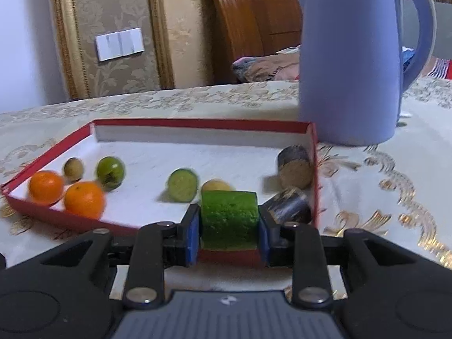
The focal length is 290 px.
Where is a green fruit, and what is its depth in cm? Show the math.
Location: (110, 169)
Edges: (110, 156), (110, 190)
Size in the image = 190 - 156 = 34 px
Physical size: about 3.7 cm
Depth = focal length * physical size / size in the image = 290 * 3.7 / 34 = 31.6 cm
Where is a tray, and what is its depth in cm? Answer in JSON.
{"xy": [236, 151], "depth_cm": 35.5}
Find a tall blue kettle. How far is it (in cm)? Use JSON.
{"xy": [354, 79], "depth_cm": 32.7}
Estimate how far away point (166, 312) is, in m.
0.052
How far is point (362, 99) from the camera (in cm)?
33.1
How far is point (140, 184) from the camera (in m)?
0.310
